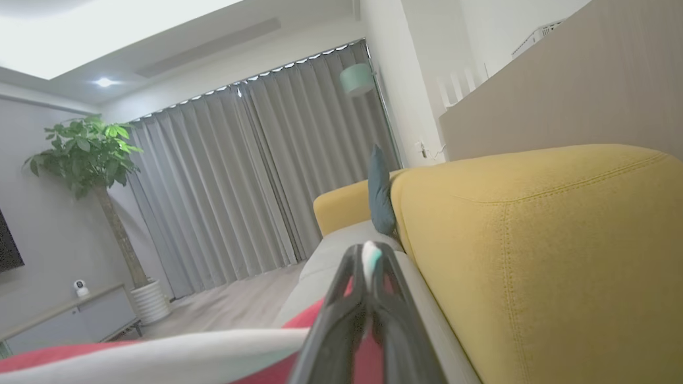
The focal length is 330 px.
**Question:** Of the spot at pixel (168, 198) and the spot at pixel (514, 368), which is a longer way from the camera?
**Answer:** the spot at pixel (168, 198)

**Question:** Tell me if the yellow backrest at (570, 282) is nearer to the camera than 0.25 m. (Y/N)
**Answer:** N

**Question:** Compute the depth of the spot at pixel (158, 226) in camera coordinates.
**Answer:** about 3.86 m

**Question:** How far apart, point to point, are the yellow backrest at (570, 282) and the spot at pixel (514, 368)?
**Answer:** about 0.14 m

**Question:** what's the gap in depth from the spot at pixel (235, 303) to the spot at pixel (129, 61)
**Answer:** about 0.46 m

